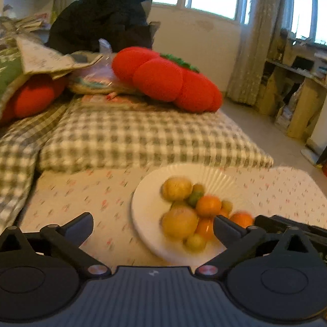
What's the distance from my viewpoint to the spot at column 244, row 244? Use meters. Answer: 0.076 meters
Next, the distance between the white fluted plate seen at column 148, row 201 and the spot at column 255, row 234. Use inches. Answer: 9.1 inches
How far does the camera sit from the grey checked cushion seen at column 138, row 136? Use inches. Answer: 15.9 inches
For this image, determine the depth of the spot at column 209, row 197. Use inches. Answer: 10.6 inches
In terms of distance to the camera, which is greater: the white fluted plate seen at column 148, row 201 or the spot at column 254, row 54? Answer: the spot at column 254, row 54
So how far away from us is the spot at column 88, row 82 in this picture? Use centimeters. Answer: 52.2 centimeters
